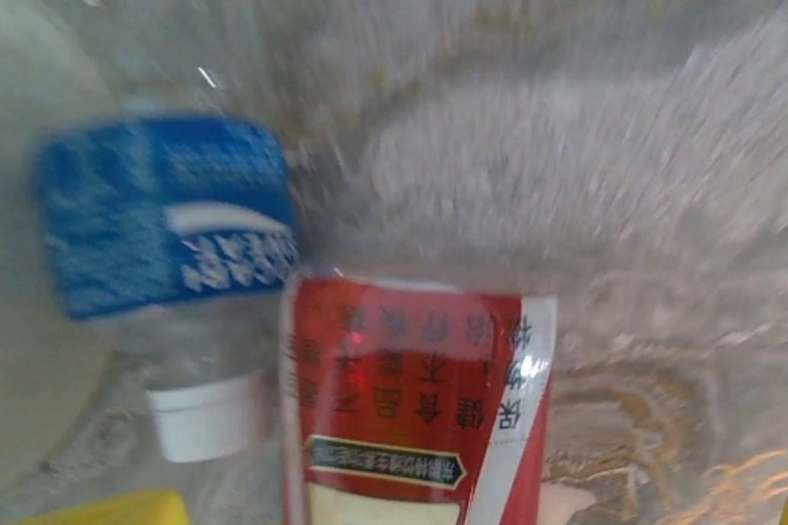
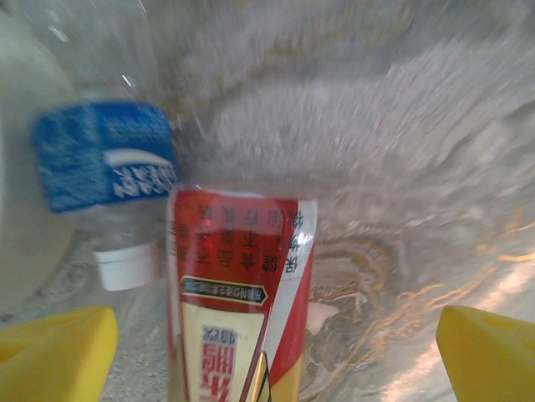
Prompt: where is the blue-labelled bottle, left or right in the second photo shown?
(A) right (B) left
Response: (B) left

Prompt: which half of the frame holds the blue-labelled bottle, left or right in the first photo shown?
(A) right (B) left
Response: (B) left

